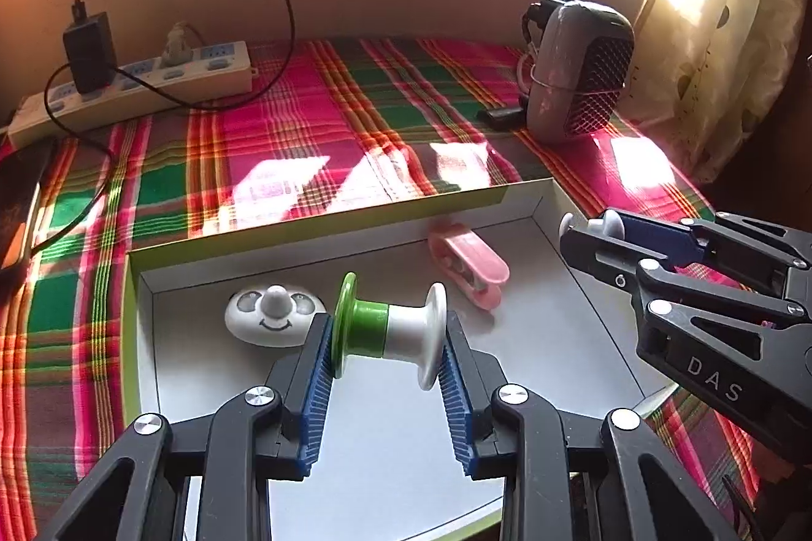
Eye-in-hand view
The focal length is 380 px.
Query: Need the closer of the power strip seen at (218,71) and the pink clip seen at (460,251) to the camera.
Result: the pink clip
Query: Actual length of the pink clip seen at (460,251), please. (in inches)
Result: 1.9 inches
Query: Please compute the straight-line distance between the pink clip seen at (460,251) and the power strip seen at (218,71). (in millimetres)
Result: 251 millimetres
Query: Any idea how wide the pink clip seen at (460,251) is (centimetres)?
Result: 2.6 centimetres
